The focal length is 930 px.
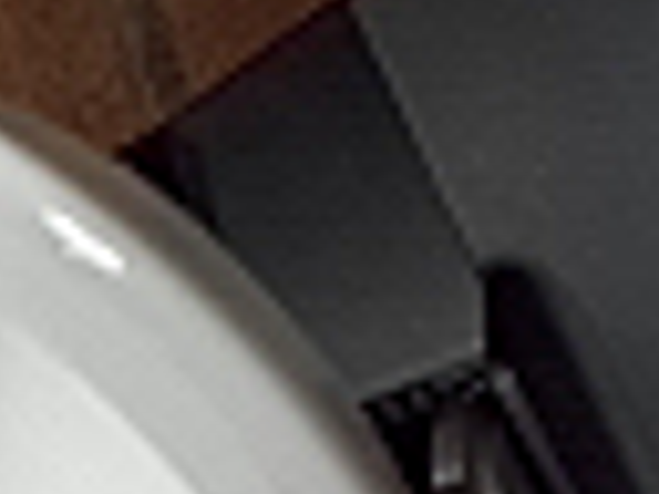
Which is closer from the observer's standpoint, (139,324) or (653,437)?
(139,324)

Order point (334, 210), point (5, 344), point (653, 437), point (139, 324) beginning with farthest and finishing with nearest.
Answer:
point (334, 210), point (653, 437), point (5, 344), point (139, 324)

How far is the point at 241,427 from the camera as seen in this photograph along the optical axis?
103 mm

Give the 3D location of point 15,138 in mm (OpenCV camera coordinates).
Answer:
(-35, -12, 102)

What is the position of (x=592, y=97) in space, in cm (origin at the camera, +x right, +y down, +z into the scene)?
(12.2, -7.1, 47.1)

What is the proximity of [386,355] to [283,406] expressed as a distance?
0.46 metres

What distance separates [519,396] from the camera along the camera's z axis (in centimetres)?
45.6

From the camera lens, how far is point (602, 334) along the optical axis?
468 millimetres

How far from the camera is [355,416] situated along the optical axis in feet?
0.37

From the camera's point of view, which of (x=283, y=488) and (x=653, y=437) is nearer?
(x=283, y=488)

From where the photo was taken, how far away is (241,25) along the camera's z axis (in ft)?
2.82

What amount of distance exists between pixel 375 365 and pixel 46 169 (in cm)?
47.0

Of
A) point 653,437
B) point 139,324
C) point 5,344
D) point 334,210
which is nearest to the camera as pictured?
point 139,324

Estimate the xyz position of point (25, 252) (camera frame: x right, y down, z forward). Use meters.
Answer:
(-0.033, 0.001, 0.098)

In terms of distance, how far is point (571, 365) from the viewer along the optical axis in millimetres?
466

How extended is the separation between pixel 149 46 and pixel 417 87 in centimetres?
46.5

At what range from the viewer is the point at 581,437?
45.4 cm

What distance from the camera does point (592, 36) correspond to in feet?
1.54

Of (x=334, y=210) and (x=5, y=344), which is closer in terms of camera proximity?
(x=5, y=344)

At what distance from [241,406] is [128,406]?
0.043 feet

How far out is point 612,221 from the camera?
46.8 centimetres

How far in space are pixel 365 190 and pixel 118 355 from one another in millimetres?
470

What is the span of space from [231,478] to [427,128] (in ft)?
1.37
